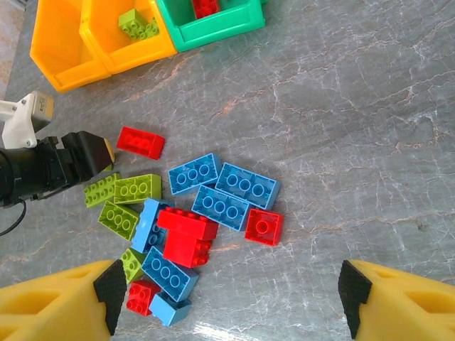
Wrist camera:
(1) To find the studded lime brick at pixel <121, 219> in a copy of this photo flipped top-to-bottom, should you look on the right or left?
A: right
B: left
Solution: B: left
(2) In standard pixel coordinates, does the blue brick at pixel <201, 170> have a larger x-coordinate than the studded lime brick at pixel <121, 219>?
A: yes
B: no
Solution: A: yes
